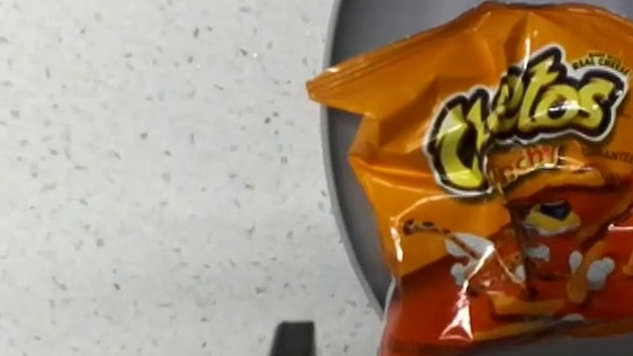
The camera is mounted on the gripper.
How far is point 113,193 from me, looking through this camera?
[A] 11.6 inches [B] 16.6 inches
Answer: A
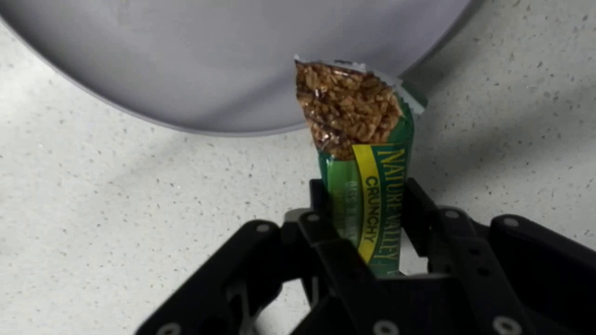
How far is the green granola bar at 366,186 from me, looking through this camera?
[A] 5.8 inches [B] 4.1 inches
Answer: A
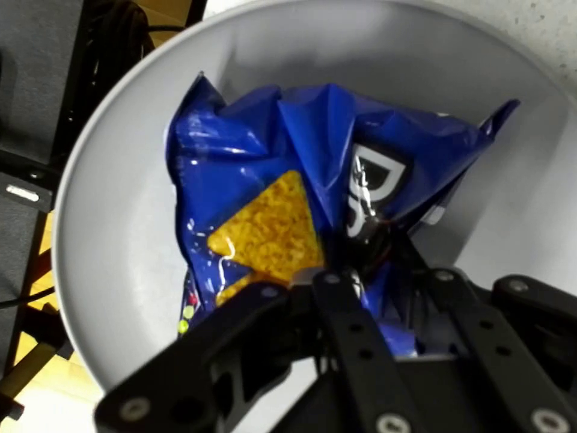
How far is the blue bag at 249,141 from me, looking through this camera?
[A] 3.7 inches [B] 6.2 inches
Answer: B
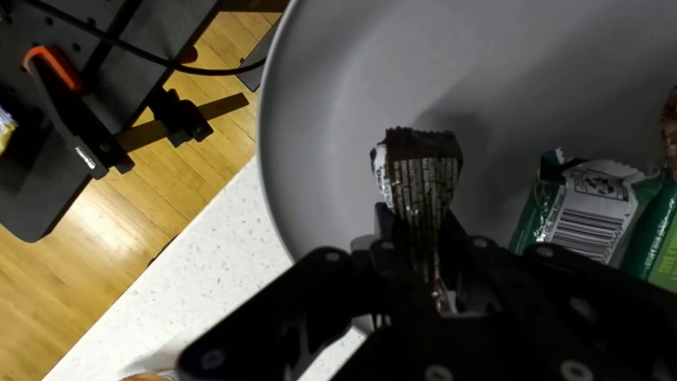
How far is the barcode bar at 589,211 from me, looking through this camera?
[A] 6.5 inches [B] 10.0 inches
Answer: A
